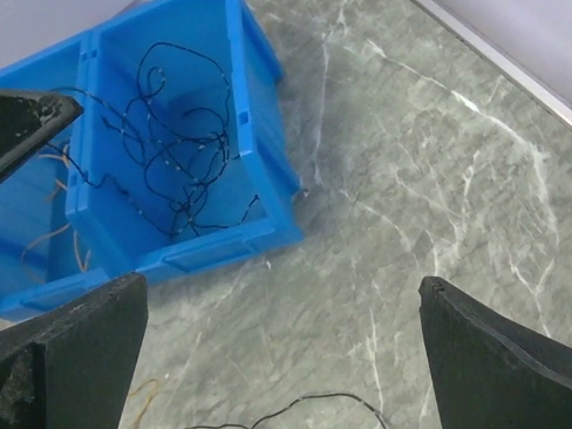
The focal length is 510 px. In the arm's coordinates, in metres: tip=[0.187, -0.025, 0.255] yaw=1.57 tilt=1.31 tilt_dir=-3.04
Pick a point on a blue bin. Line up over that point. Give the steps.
Blue bin: pixel (198, 20)
Where the gripper would land: (421, 385)
Offset right in the image: about -0.162 m
Offset up in the image: about 0.327 m
Image right, in the arm's axes = (cos(yaw), sin(yaw)) = (cos(1.57), sin(1.57)) = (0.001, 1.000)
Image up, in the arm's axes = (-sin(yaw), cos(yaw)) = (-1.000, 0.001)
Move = offset right * image right + offset up * image up = -0.162 * (0.001, 1.000) + 0.327 * (-1.000, 0.001) = (-0.327, -0.162) m
New position = tip + move = (0.187, -0.025) + (-0.327, -0.162) = (-0.140, -0.187) m
Length of the move = sqrt((-0.327)^2 + (-0.162)^2) = 0.365 m
Lined up to begin with (within 0.02 m)? 0.365 >= 0.02, so no
